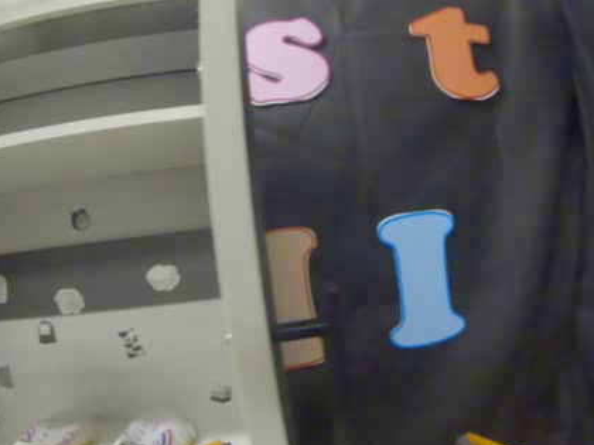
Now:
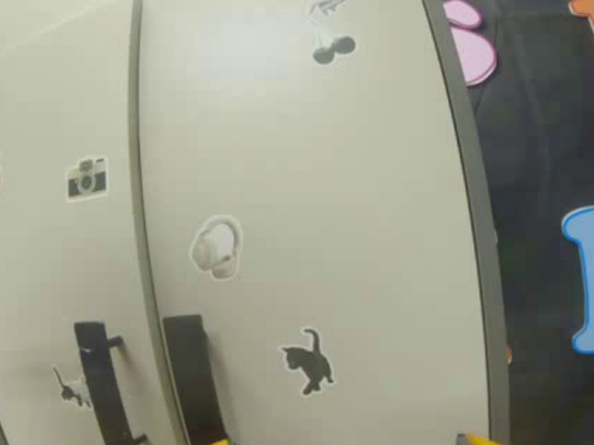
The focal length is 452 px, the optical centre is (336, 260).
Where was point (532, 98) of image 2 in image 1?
[359, 112]
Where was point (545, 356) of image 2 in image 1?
[364, 350]
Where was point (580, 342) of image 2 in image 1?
[397, 337]
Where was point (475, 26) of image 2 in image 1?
[316, 44]
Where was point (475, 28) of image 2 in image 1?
[315, 46]
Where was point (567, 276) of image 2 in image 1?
[384, 277]
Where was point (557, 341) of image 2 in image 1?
[376, 336]
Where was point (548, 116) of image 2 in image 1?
[371, 131]
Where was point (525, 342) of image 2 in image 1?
[343, 337]
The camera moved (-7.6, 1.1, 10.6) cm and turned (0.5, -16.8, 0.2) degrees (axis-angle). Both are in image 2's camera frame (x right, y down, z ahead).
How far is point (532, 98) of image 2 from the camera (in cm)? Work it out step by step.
Same point in image 1: (359, 112)
Lens distortion: too large to triangulate
Depth ≈ 82.6 cm
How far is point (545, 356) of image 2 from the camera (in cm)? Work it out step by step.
Same point in image 1: (364, 350)
Lens distortion: too large to triangulate
Depth ≈ 85.0 cm
